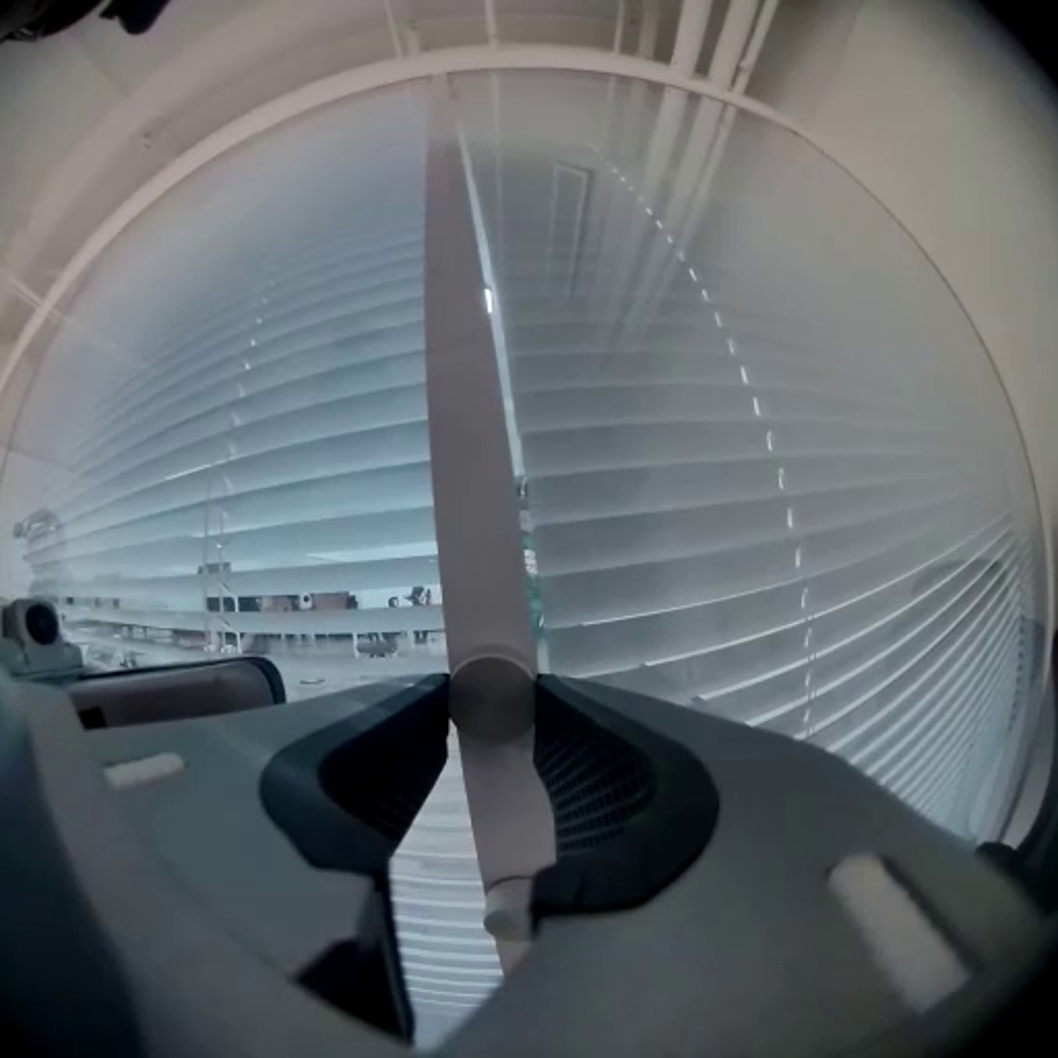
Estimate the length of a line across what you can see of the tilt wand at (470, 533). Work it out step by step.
Actual size ≈ 2.9 cm
Edges: (437, 537), (520, 529)
Apparent size = √((520 − 437)² + (537 − 529)²) = 83 px
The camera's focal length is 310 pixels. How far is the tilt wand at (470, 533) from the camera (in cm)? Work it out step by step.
Distance from the camera = focal length × actual size / apparent size = 310 × 2.9 / 83 = 10.8 cm
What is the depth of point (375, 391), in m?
0.179
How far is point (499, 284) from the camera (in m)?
0.178
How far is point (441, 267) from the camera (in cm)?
12.5
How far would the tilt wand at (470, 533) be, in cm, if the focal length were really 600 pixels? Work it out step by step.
Distance from the camera = focal length × actual size / apparent size = 600 × 2.9 / 83 = 21.0 cm
